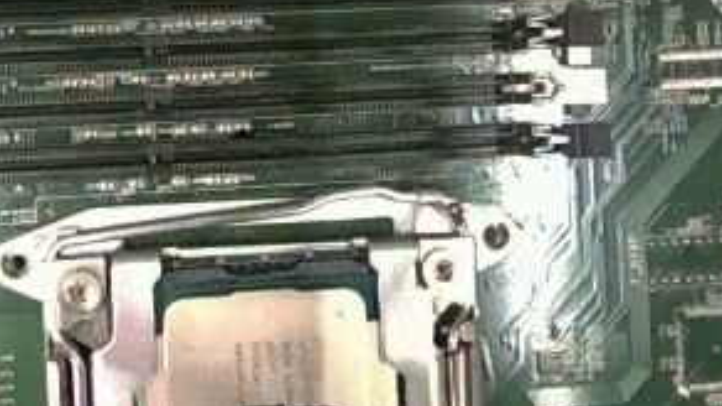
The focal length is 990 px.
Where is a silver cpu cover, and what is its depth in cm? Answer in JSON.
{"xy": [330, 300], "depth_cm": 18.5}
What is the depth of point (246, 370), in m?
0.183
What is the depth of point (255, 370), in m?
0.183
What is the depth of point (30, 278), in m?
0.187
